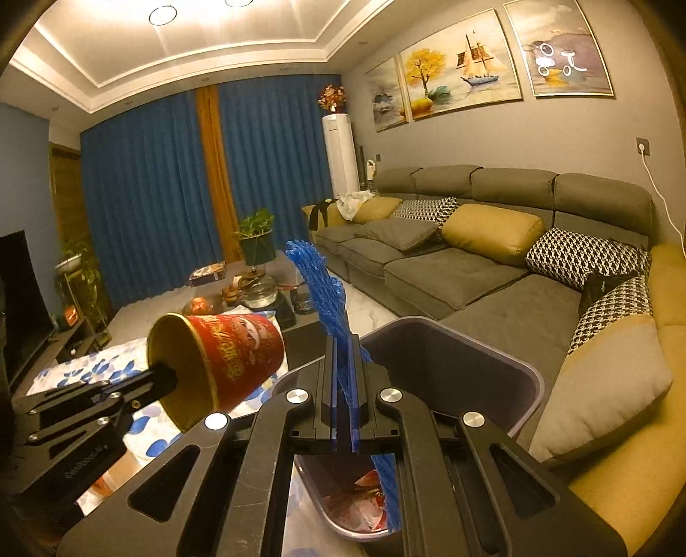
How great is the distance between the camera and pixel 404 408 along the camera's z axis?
0.244 feet

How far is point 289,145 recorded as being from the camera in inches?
118.06

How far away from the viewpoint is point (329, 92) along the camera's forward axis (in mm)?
2747

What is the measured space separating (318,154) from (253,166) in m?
0.86

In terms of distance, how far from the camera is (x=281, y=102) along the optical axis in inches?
109.04

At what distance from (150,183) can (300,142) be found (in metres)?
1.96

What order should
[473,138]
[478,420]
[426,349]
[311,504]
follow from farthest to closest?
1. [473,138]
2. [426,349]
3. [311,504]
4. [478,420]

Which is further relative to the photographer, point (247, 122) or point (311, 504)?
point (247, 122)

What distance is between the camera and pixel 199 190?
2714 mm

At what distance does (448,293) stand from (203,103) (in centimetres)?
334.4

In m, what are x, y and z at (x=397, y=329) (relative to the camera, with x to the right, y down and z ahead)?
(0.079, 0.069, 0.364)

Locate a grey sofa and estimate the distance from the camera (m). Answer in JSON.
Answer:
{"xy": [472, 266], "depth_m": 1.294}

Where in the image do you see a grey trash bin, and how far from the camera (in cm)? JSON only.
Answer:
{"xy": [506, 369], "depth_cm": 23.3}

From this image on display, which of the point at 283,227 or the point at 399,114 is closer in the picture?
the point at 399,114

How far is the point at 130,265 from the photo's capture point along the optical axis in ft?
8.34

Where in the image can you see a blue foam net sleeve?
[324, 291]

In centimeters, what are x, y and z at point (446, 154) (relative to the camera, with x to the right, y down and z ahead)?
(91.6, -109.2, 198.2)

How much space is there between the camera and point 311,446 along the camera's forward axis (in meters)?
0.07

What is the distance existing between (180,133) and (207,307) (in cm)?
262.2

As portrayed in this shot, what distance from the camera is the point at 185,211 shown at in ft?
8.90
